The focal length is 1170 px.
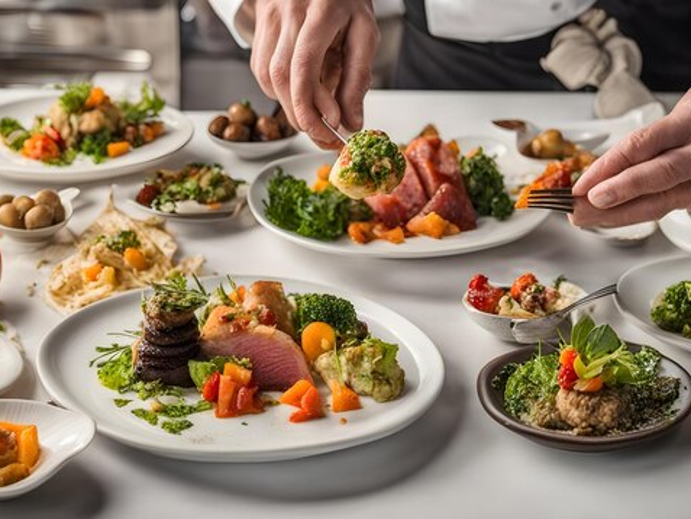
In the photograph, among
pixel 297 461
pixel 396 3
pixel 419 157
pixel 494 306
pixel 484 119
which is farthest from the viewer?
pixel 396 3

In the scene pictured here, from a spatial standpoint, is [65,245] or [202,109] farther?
[202,109]

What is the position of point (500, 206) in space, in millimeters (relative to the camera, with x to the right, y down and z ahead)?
(347, -118, 2626)

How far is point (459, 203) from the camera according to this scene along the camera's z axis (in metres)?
2.59

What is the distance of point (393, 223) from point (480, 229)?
0.64 ft

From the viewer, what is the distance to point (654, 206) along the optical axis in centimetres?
212

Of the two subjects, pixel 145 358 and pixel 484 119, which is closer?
pixel 145 358

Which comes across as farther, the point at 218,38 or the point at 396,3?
the point at 218,38

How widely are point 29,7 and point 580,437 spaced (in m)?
4.24

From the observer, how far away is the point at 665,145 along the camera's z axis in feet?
6.84

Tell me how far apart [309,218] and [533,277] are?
20.9 inches

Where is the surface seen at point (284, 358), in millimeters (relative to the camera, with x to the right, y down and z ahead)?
(-103, 168, 1984)

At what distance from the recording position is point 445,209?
8.42 ft

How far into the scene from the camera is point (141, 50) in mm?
5519

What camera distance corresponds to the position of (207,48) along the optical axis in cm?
571

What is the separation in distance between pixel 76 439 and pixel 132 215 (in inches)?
38.7

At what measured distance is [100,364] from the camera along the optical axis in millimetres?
2016

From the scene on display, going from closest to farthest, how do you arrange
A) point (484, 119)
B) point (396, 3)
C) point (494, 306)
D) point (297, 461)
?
1. point (297, 461)
2. point (494, 306)
3. point (484, 119)
4. point (396, 3)

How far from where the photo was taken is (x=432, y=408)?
2.01 meters

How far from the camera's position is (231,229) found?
266 centimetres

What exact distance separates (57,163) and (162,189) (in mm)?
316

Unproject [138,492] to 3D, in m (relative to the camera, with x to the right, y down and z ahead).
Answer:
(-0.31, 0.35, 1.76)

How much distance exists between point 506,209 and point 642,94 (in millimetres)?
792
